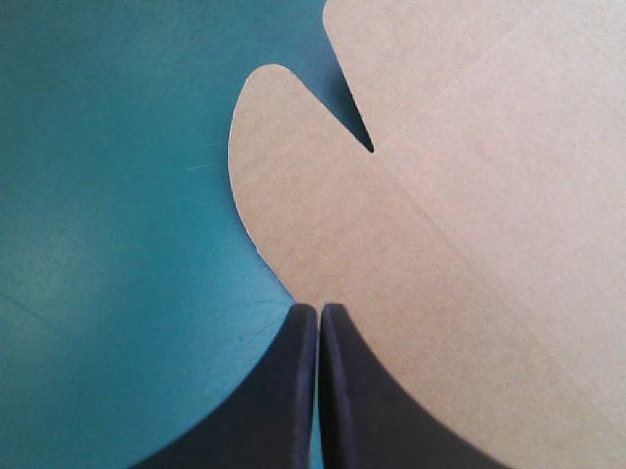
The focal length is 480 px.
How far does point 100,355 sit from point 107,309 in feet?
0.10

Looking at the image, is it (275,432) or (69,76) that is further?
(69,76)

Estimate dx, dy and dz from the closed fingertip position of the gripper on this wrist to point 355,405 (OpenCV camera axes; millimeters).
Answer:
(5, -2, -47)

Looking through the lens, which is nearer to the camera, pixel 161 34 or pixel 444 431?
pixel 444 431

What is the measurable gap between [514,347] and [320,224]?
137 mm

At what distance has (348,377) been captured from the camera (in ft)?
0.28

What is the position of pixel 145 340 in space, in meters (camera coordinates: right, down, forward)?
(-0.107, 0.083, 0.312)

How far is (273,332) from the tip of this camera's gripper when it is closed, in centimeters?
19.1

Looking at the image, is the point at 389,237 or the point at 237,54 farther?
the point at 237,54

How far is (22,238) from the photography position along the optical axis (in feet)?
1.10

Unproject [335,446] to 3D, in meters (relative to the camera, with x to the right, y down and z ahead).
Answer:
(0.004, 0.034, 0.071)

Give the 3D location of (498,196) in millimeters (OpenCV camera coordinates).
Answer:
(118, -10, 307)

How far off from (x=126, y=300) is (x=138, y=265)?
0.02 metres

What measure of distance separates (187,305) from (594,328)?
0.25 metres

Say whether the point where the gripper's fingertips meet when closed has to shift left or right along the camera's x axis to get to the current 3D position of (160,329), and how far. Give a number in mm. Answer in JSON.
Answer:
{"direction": "left", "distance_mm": 99}

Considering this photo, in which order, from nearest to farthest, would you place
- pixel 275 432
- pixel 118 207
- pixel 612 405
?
1. pixel 275 432
2. pixel 612 405
3. pixel 118 207

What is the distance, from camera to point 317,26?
361 millimetres

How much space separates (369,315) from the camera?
299 millimetres

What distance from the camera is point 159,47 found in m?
0.37

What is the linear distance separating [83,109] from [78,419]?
21.3 cm

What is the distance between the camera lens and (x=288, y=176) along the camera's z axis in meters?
0.33

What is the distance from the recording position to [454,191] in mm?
309

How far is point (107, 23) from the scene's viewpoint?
375 millimetres

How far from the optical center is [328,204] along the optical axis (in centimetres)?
31.6

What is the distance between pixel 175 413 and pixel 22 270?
0.14 meters

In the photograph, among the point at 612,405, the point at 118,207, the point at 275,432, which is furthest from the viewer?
the point at 118,207

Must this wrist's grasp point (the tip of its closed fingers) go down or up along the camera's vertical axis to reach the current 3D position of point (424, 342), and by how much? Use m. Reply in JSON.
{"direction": "down", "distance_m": 0.046}
